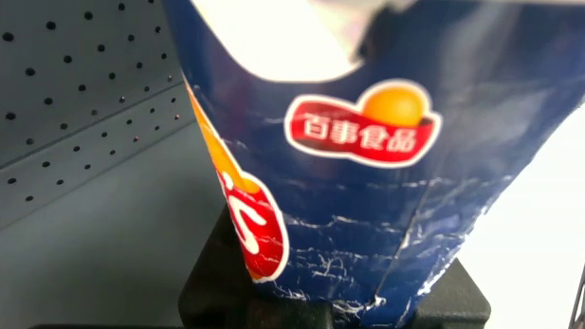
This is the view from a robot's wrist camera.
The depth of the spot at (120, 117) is 11.0 in.
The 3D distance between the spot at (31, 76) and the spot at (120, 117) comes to 3.0 in.
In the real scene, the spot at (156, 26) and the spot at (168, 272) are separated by 8.0 in, point to point.
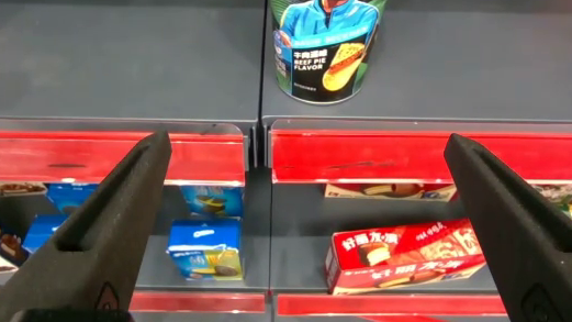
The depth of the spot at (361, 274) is 19.8 in.
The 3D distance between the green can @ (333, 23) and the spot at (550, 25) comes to 8.9 in.
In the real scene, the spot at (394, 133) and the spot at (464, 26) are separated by 5.4 in, point to point.
